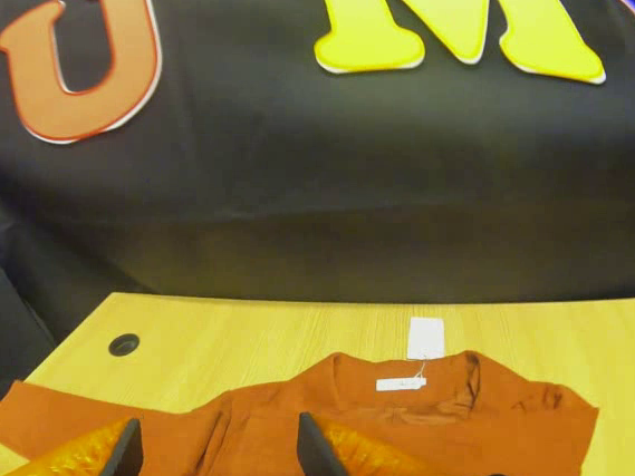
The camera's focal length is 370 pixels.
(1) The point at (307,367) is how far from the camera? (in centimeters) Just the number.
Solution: 41.9
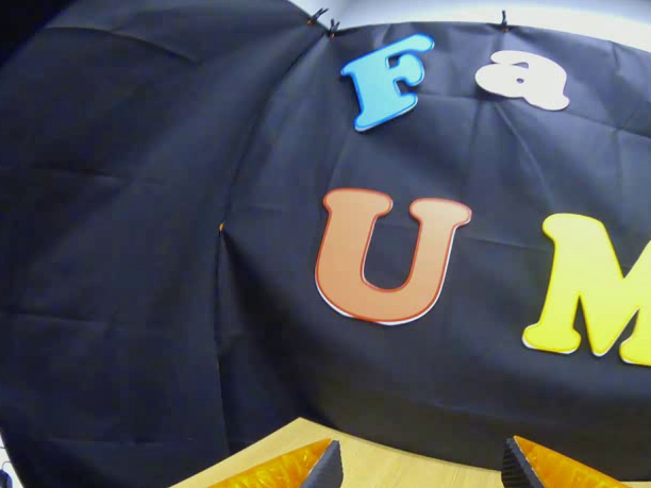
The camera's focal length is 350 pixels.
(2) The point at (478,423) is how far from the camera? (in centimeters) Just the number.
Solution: 56.3
